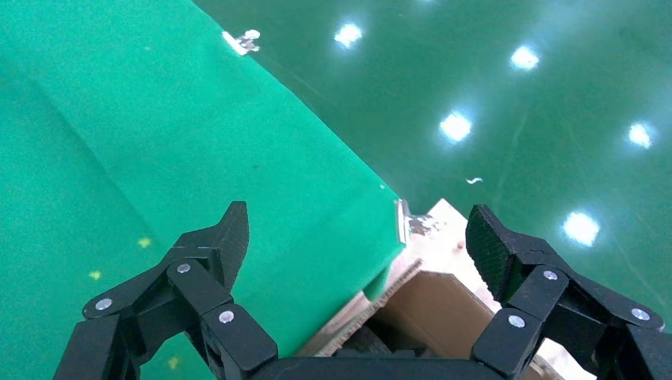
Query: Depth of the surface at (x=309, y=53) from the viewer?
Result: 70.1 centimeters.
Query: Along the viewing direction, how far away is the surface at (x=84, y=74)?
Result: 61.1 centimeters.
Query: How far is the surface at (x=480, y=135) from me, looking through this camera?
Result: 65.6 centimeters.
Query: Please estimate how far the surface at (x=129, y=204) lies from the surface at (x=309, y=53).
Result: 43.6 centimeters.
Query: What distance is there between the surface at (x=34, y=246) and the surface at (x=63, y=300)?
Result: 9.5 centimeters.
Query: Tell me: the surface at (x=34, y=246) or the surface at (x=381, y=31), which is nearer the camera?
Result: The surface at (x=34, y=246).
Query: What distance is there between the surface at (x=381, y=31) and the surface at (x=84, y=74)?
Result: 58.0 centimeters.
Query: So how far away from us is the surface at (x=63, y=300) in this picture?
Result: 46.3 centimeters.
